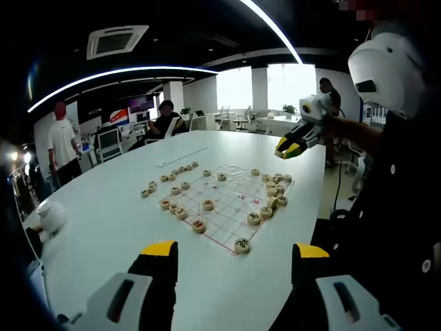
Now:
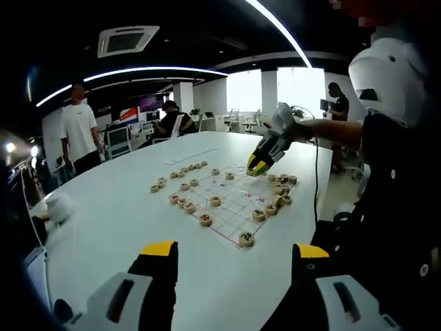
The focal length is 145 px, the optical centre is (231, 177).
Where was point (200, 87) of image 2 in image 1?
[190, 85]
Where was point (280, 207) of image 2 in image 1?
[276, 209]
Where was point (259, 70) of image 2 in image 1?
[249, 67]
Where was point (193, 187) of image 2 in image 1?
[185, 190]
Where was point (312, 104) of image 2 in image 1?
hidden
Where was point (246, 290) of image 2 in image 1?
[245, 300]
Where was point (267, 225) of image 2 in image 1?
[263, 229]
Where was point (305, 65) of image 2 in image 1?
[296, 62]
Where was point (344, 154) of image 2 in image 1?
[337, 149]
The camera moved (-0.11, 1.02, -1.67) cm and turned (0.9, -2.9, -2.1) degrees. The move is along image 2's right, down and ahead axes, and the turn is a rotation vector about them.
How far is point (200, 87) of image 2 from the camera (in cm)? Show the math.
Same point in image 1: (190, 85)
Lens distortion: too large to triangulate
Depth by eye ≈ 534.1 cm
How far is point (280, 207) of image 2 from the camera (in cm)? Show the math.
Same point in image 1: (276, 209)
Lens distortion: small
Corrected for the turn = (276, 209) rotated by (-0.9, 2.9, 2.1) degrees = (283, 214)
Parallax in y = 214 − 207 = 7 px, too small to triangulate
Depth by eye ≈ 31.6 cm
